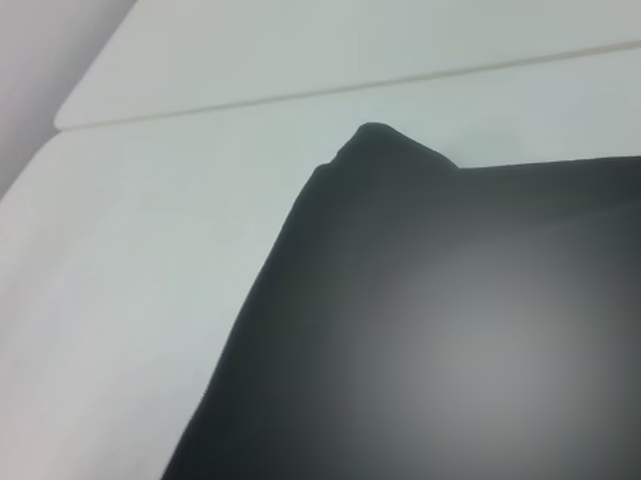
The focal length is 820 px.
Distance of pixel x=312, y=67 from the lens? 50.8 cm
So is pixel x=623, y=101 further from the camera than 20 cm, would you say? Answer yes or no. yes
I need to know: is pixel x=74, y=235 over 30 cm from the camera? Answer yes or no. yes
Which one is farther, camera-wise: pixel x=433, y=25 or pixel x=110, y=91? pixel x=110, y=91
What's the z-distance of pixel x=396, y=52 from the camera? 45.9 cm
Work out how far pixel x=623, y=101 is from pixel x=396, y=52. 15.7 cm
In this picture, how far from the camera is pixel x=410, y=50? 45.2 cm
